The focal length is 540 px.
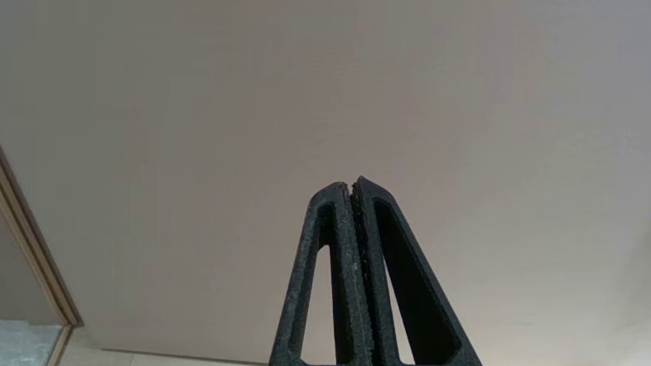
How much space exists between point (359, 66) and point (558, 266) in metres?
0.389

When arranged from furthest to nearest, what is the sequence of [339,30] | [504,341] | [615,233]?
[504,341], [615,233], [339,30]

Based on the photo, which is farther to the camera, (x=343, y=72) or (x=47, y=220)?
(x=47, y=220)

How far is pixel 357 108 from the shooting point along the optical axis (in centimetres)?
60.8

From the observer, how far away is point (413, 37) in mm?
557

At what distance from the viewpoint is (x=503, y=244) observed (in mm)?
711

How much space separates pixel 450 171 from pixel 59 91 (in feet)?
1.549

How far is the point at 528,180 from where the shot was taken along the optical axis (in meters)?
0.648

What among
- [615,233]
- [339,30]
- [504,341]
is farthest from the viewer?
[504,341]

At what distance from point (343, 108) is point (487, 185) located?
0.653ft

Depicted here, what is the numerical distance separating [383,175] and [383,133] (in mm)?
58

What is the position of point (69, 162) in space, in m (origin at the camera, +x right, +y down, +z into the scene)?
(-0.336, -0.027, 0.689)

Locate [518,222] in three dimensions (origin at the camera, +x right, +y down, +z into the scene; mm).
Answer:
(241, 50, 686)

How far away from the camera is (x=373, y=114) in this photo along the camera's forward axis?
2.010ft

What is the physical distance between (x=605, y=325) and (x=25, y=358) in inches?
37.39

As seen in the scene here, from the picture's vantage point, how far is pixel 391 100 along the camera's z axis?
0.600 meters

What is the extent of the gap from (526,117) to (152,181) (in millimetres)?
459

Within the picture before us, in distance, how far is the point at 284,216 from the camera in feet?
2.333

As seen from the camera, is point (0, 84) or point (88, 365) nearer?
point (0, 84)

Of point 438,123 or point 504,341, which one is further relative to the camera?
point 504,341

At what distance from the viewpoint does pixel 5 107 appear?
647 mm

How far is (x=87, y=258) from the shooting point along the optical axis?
2.609 feet

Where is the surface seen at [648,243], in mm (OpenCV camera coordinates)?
(405, 77, 690)
